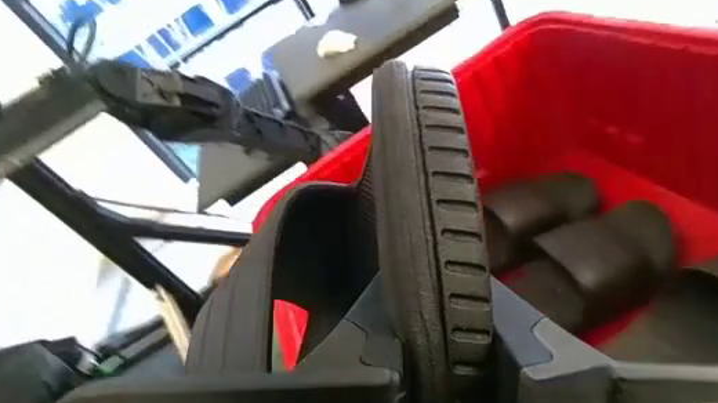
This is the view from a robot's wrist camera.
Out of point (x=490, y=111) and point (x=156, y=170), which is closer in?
Point (x=490, y=111).
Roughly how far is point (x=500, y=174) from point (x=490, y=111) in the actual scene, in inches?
Roughly 3.7 in.
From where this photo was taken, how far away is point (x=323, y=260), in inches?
Roughly 7.0 in.
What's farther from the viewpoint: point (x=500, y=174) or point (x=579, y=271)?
Point (x=500, y=174).
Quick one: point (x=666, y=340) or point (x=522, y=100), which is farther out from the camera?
Point (x=522, y=100).
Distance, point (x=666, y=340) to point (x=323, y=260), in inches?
Roughly 10.8 in.
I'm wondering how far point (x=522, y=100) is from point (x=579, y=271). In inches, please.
Roughly 10.4 in.
